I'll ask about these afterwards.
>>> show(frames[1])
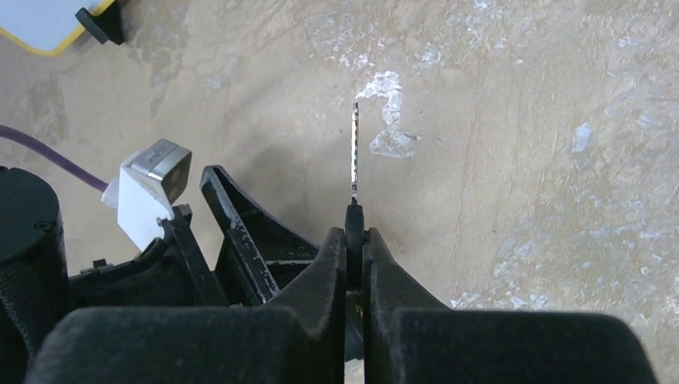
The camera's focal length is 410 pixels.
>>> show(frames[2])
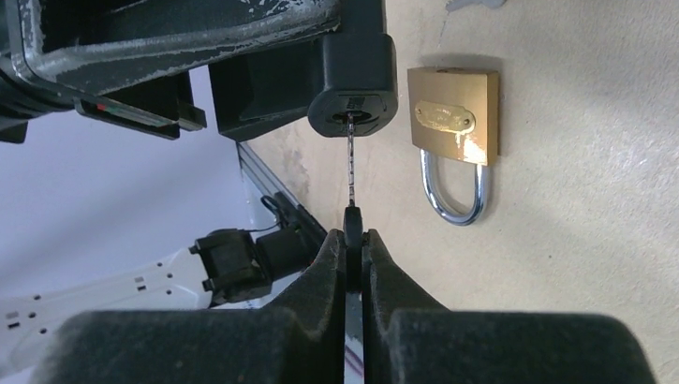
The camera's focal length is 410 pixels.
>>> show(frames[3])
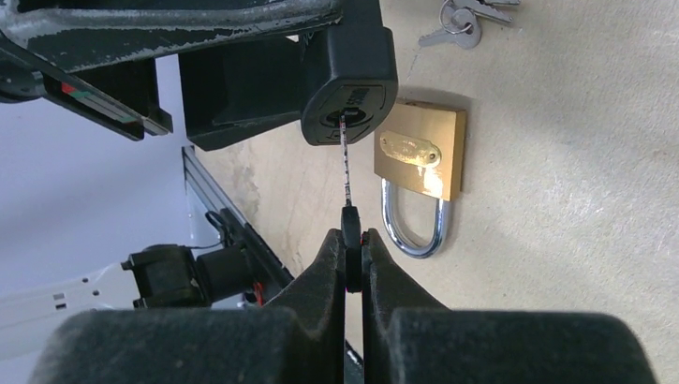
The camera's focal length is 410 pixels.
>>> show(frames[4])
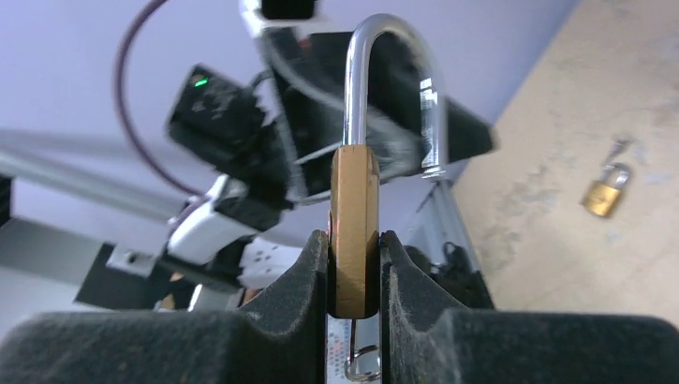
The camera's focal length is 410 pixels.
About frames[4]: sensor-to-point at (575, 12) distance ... 58 cm
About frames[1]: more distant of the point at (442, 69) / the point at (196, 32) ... the point at (196, 32)
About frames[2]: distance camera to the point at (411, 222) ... 33 cm
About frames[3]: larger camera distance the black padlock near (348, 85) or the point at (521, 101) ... the point at (521, 101)
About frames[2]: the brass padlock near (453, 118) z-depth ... 23 cm
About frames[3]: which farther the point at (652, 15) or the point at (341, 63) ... the point at (652, 15)
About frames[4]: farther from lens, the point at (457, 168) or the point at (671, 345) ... the point at (457, 168)
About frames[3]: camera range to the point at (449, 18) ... 21 cm
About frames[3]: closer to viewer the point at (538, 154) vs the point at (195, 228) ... the point at (538, 154)
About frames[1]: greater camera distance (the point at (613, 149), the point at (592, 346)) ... the point at (613, 149)
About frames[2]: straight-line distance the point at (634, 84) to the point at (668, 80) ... 1 cm
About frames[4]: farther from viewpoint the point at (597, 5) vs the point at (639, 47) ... the point at (597, 5)
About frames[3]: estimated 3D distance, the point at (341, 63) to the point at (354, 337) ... 7 cm
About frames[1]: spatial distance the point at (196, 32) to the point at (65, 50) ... 21 cm
